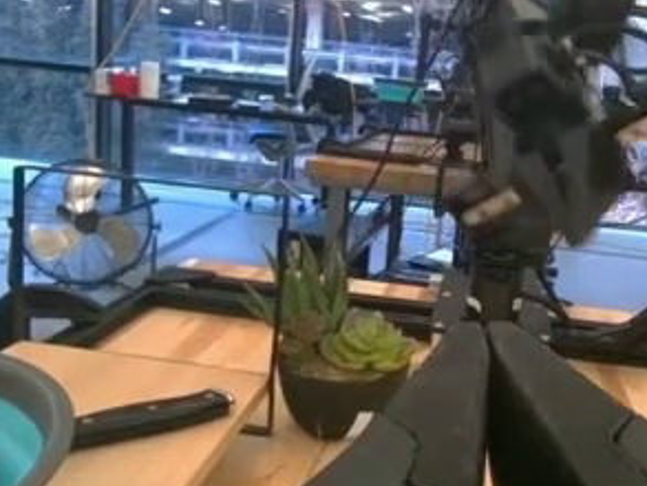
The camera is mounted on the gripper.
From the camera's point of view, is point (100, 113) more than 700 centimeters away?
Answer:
No
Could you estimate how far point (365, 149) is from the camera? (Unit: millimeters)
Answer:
Approx. 2292 millimeters
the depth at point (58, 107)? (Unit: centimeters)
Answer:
Approx. 491.0 centimeters
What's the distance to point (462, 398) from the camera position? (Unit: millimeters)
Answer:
Approx. 76 millimeters
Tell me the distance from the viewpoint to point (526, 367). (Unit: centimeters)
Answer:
Approx. 8.4 centimeters
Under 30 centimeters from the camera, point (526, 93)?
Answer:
No
